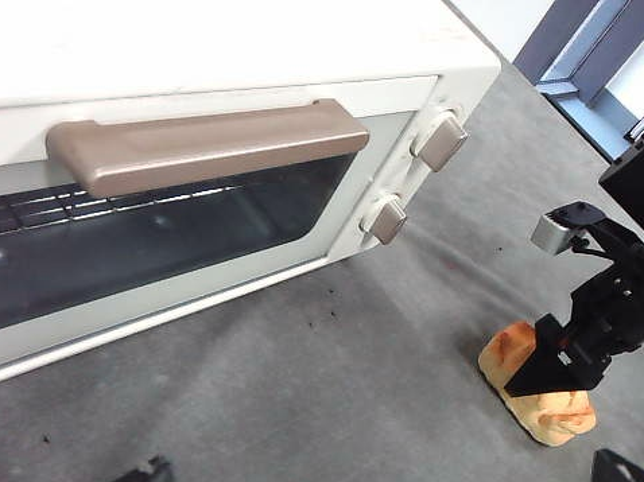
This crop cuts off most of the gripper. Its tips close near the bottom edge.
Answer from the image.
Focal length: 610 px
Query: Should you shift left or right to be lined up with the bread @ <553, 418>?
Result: Right.
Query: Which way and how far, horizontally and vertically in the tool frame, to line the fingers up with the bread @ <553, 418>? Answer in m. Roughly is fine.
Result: 0.13 metres right, 0.17 metres down.
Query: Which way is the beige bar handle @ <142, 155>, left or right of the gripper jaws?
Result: Left.
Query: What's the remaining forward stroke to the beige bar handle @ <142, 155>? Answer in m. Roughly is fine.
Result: About 0.11 metres.
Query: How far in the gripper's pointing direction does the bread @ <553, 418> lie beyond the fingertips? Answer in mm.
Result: About 317 millimetres.
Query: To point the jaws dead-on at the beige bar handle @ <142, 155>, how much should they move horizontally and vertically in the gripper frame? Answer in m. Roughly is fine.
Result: 0.08 metres left, 0.05 metres up.
